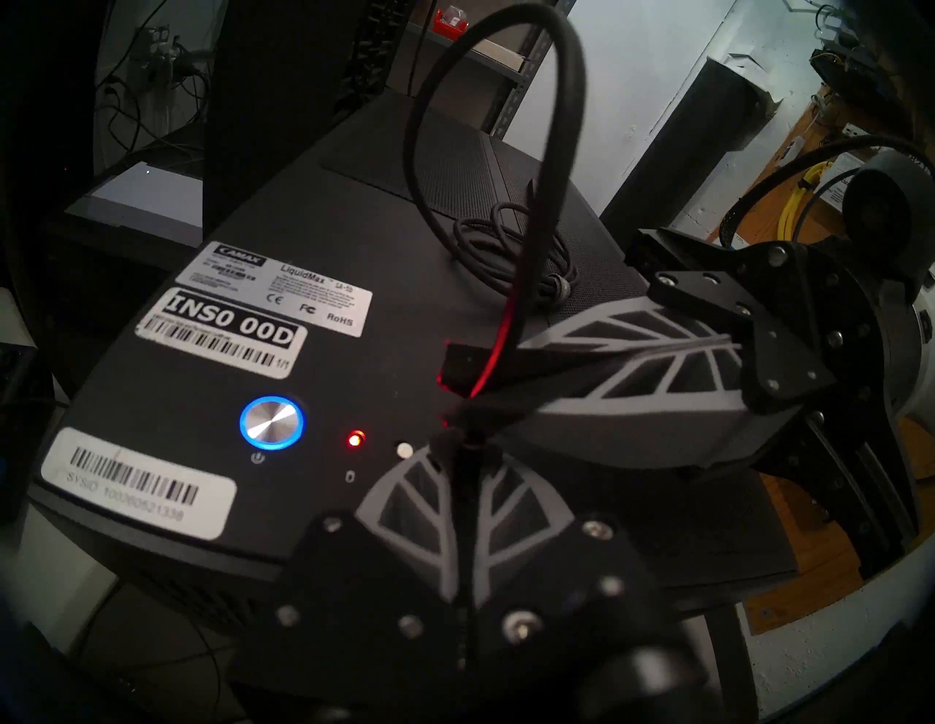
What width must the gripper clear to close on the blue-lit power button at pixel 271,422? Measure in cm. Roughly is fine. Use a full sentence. For the blue-lit power button at pixel 271,422, the width is 2 centimeters.
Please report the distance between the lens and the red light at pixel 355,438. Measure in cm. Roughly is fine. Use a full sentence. In this image, the depth of the red light at pixel 355,438 is roughly 11 centimeters.
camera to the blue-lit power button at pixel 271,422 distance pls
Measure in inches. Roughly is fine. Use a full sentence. In this image, the depth of the blue-lit power button at pixel 271,422 is roughly 4 inches.
